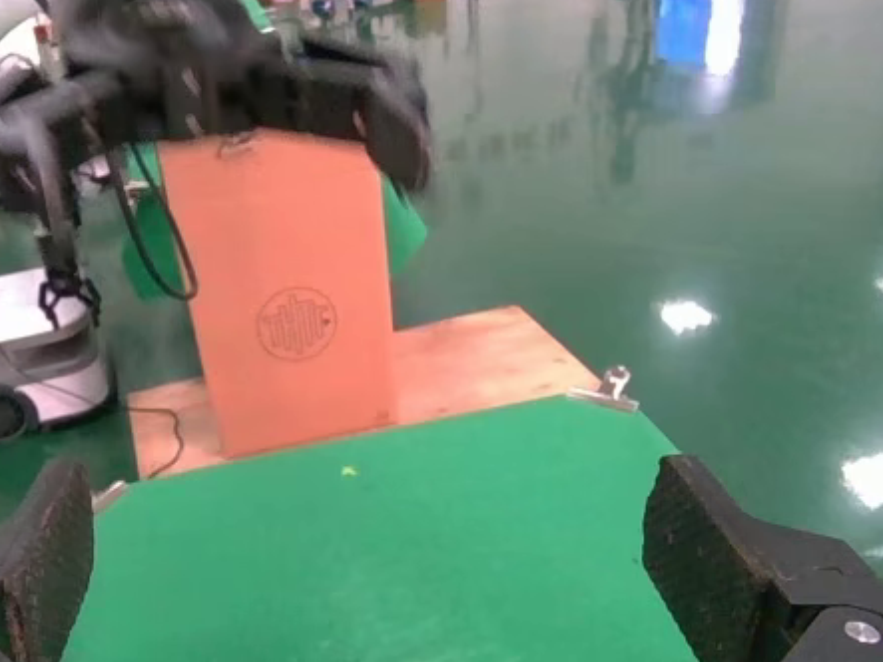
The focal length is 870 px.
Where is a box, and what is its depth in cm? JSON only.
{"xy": [274, 202], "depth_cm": 152.3}
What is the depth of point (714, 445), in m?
1.73
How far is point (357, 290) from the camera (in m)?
1.65
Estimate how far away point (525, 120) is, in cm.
327.0
